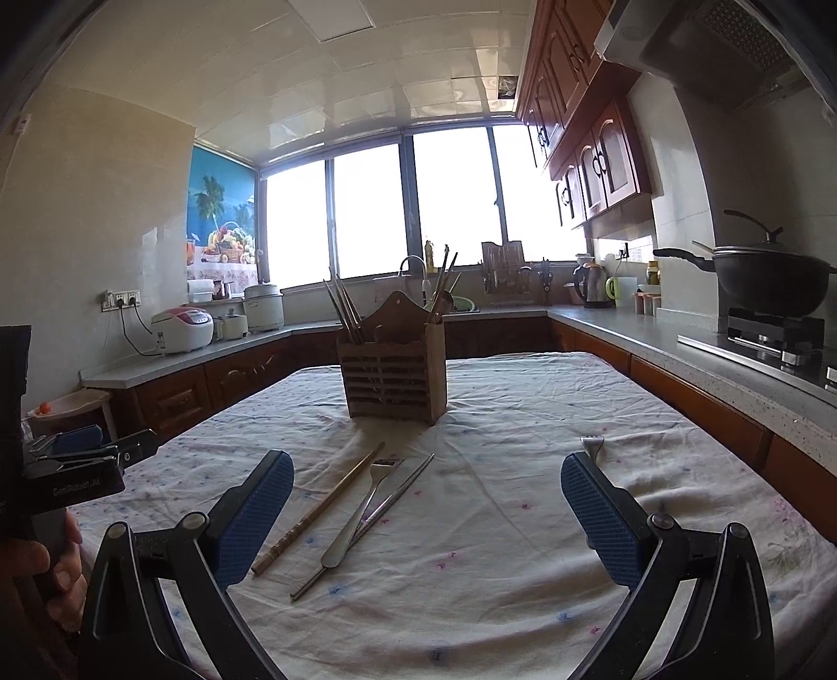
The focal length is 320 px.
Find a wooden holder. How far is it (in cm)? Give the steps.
Location: (393, 376)
Endpoints: (338, 359), (445, 356)
Span in the image = sqrt((445 - 338)^2 + (359 - 356)^2) = 107 px
Actual span: about 16.0 cm
Distance from the camera = focal length * actual span / span in the image = 320 * 16.0 / 107 = 47.9 cm
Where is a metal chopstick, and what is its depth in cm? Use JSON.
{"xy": [396, 494], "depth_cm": 27.8}
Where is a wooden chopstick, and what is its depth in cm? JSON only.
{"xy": [280, 546], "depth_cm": 20.2}
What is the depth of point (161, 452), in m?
0.355
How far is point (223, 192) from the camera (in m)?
1.881
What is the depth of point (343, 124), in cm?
195.2
